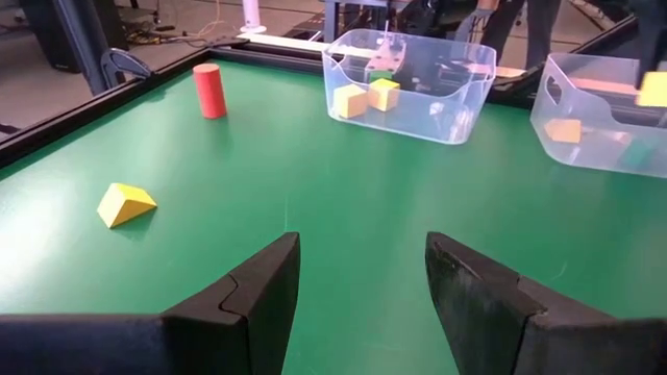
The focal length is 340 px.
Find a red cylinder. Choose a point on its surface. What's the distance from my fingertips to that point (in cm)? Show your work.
Where the fingertips would meet: at (367, 249), depth ≈ 11.0 cm
Red cylinder: at (206, 71), depth ≈ 39.5 cm
Forward = object depth - fingertip depth = 39.5 - 11.0 = 28.5 cm
Right of the fingertips ≈ -16.2 cm
Down from the fingertips ≈ -15.9 cm
Straight-line distance = sqrt(forward^2 + right^2 + down^2) = sqrt(28.5^2 + (-16.2)^2 + (-15.9)^2) = 36.4 cm
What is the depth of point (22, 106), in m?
2.22
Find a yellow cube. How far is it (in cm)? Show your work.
Location: (383, 92)
Edges: (369, 92), (397, 96)
Size in the image = sqrt((397 - 369)^2 + (96 - 92)^2) = 28 px
Actual size ≈ 3.2 cm
Depth = focal length * actual size / size in the image = 340 * 3.2 / 28 = 38.9 cm
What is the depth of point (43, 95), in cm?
236.8
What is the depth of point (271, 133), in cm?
40.2
